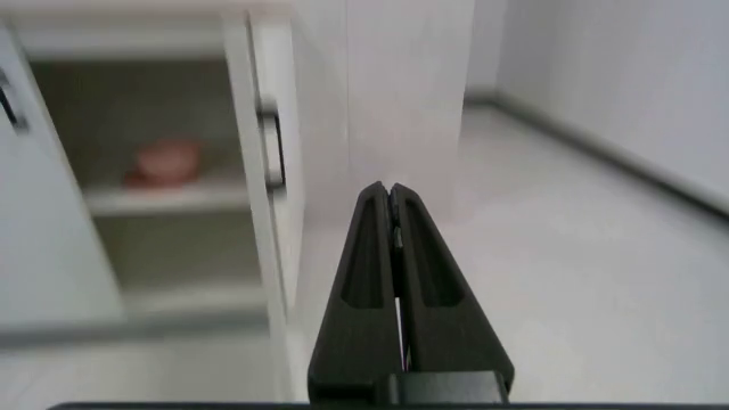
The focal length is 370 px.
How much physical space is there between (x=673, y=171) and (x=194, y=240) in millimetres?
1800

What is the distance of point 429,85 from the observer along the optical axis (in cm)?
130.4

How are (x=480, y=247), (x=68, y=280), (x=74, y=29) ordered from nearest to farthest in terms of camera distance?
1. (x=74, y=29)
2. (x=68, y=280)
3. (x=480, y=247)

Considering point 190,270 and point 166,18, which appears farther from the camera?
point 190,270

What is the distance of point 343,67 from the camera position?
124.1 centimetres

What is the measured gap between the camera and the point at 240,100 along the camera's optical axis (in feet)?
2.056

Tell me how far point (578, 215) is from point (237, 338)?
122.5 cm

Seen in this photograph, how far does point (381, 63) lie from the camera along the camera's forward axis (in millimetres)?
1250

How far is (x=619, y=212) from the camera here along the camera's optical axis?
136.6 cm

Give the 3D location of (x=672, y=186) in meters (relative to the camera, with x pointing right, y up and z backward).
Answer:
(1.271, 0.085, -1.507)

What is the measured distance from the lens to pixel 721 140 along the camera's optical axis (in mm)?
1293

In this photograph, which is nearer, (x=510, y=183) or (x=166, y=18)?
(x=166, y=18)

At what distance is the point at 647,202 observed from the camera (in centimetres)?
141.6

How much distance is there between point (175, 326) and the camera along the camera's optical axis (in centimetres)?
96.5

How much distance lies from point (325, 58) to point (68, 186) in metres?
0.806

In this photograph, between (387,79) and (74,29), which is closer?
(74,29)

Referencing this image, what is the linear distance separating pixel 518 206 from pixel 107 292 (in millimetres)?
1331

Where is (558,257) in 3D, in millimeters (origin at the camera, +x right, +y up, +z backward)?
(621, -162, -1172)

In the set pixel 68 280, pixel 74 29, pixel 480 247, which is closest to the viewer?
pixel 74 29

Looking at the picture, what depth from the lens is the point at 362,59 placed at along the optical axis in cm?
123.5

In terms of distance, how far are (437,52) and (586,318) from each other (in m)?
0.924

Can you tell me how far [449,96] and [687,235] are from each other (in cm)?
93.5

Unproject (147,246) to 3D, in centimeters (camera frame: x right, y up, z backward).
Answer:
(-60.5, -11.2, -103.9)
